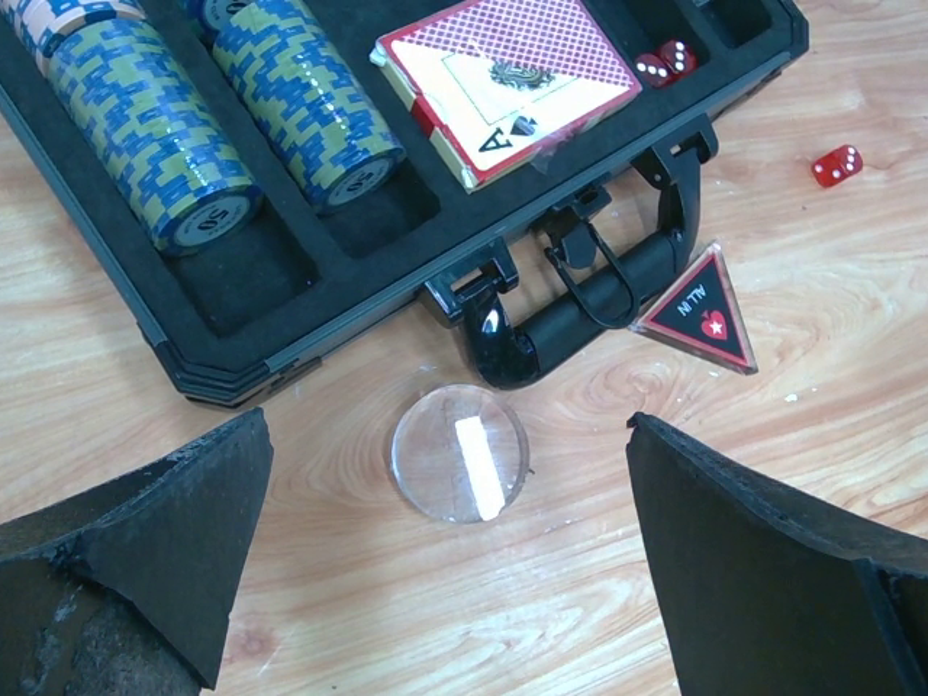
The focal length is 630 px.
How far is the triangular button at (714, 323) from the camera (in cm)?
31.0
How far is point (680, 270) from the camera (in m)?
0.30
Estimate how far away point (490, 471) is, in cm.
26.1
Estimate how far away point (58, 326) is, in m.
0.23
